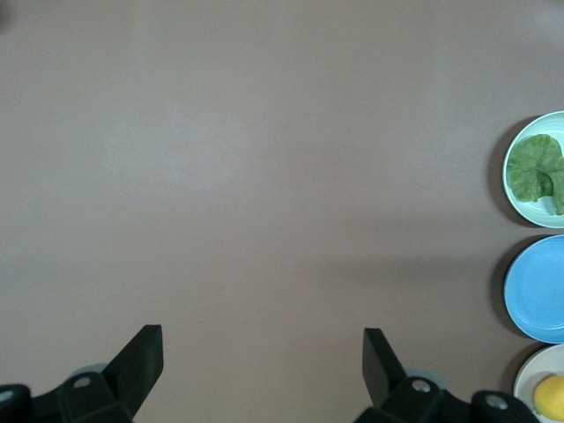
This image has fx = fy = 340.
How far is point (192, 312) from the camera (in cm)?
63.8
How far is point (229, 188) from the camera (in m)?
0.614
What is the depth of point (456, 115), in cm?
59.5
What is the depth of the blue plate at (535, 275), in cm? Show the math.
Actual span ≈ 17.1 cm
Edges: (534, 243), (534, 337)
Apparent span = 337 − 243 = 94 px
Distance = focal length × actual span ÷ apparent span = 340 × 17.1 ÷ 94 = 61.9 cm
